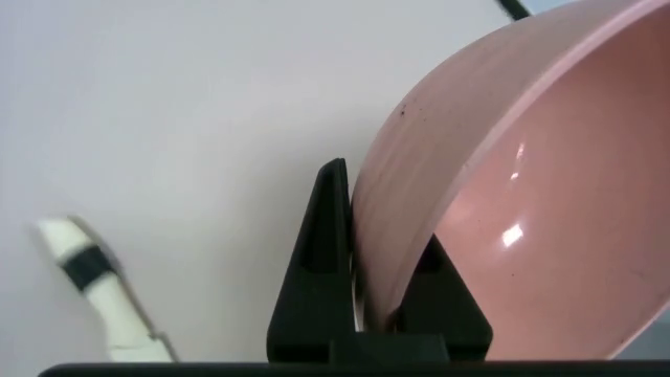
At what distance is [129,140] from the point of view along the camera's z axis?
0.276m

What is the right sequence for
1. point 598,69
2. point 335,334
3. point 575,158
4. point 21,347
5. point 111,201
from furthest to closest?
point 111,201
point 21,347
point 575,158
point 598,69
point 335,334

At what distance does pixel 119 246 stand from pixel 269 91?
0.621ft

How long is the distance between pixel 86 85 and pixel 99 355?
21.2cm

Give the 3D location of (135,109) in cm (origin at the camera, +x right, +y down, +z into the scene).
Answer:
(-16.5, -7.1, 28.8)

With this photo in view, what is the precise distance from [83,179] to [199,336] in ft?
0.476

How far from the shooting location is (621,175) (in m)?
0.137

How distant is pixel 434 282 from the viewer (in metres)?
0.074

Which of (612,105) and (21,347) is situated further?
(21,347)

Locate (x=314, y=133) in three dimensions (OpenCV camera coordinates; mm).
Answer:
(-17, -58, 335)

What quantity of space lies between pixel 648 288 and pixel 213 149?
11.41 inches

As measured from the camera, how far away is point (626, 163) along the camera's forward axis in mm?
134

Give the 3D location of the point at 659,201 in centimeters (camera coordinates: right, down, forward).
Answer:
(12.8, 0.3, 13.2)

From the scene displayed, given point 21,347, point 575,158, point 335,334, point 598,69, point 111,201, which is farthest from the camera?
point 111,201

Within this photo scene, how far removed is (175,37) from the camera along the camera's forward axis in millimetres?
329

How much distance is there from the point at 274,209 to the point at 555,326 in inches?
8.23

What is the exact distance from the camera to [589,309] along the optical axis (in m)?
0.147

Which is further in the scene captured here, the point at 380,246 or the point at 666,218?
the point at 666,218

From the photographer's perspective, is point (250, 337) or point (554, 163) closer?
point (554, 163)

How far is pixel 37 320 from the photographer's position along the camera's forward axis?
21.5cm

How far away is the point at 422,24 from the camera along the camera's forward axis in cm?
46.0

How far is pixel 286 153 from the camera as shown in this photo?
31.6cm

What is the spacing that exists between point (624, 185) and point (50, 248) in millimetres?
326
